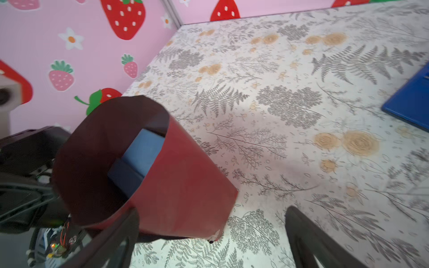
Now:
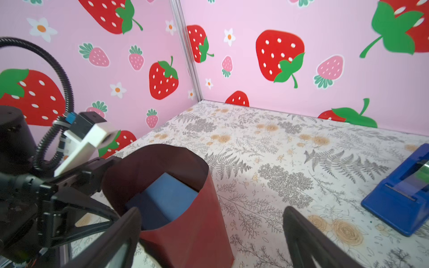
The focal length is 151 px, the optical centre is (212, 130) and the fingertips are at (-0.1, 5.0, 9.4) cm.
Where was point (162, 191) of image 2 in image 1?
[141, 150]
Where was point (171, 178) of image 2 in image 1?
[149, 133]
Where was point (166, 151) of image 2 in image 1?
[129, 105]
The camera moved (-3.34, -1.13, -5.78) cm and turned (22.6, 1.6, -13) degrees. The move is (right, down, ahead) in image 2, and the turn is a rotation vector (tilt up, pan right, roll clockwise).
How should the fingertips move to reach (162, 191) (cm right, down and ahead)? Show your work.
In image 1: (141, 150)
Lens distortion: small
Without the rotation = (141, 150) rotated by (-22.6, -1.6, 13) degrees = (116, 197)
Shift in x = 116 - 162 = -46 px
Pixels from centre = 116 - 212 = -96 px
Depth = (focal length · move right - pixels from centre · move ahead) / shift = (151 · (-3.34) - (-96) · (-5.78)) / (-46) = (-504.34 - 554.88) / (-46) = -1059.22 / (-46) = 23.0 cm
Right of the camera ≈ -7.7 cm
Down from the camera ≈ 8.7 cm
From the fingertips = (right, down, depth) - fingertips = (-7.7, 8.7, 23.0) - (-0.1, 5.0, 9.4) = (-7.6, 3.7, 13.6) cm
If I closed now, would that point be between the fingertips? no
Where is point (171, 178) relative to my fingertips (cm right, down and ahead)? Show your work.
In image 1: (149, 133)
Lens distortion: small
Without the rotation = (149, 133) rotated by (-22.6, -1.6, 13) degrees = (133, 179)
Shift in x = 133 - 171 = -38 px
Pixels from centre = 133 - 212 = -79 px
Depth = (focal length · move right - pixels from centre · move ahead) / shift = (151 · (-3.34) - (-79) · (-5.78)) / (-38) = (-504.34 - 456.62) / (-38) = -960.96 / (-38) = 25.3 cm
Right of the camera ≈ -6.9 cm
Down from the camera ≈ 7.6 cm
From the fingertips = (right, down, depth) - fingertips = (-6.9, 7.6, 25.3) - (-0.1, 5.0, 9.4) = (-6.8, 2.6, 15.9) cm
If I closed now, would that point be between the fingertips? no
